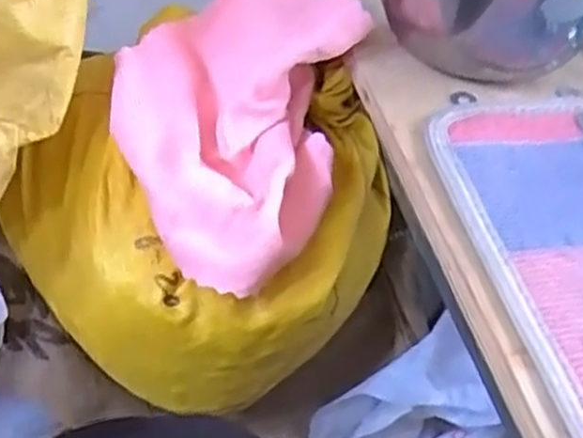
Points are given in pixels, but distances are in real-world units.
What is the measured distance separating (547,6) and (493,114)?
0.251 ft

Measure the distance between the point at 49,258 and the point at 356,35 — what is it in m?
0.27

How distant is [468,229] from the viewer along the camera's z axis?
43.3 centimetres

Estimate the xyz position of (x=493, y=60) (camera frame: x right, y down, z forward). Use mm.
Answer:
(144, -113, 535)

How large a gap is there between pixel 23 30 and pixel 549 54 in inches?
14.29

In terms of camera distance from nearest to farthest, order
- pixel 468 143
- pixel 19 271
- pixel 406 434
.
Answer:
pixel 468 143 < pixel 19 271 < pixel 406 434

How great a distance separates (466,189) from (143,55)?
0.26m

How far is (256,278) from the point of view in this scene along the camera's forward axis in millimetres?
481

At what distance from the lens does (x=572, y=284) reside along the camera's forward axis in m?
0.40

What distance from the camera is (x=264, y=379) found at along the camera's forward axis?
21.23 inches

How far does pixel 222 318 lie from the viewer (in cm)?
49.1

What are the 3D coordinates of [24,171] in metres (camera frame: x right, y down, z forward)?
(-0.186, -0.033, 0.520)

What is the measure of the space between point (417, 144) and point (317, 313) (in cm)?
13.0

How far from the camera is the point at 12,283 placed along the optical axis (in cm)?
56.3

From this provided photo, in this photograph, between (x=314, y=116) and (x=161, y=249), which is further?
(x=314, y=116)

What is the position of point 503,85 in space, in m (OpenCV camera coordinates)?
(0.149, -0.094, 0.528)

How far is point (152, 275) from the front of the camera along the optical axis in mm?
493

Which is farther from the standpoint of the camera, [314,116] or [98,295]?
[314,116]

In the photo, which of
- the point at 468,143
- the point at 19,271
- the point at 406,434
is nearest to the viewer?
the point at 468,143

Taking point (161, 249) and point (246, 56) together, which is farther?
point (246, 56)

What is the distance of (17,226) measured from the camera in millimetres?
546

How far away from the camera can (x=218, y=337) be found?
495 mm

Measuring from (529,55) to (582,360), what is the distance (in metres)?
0.25
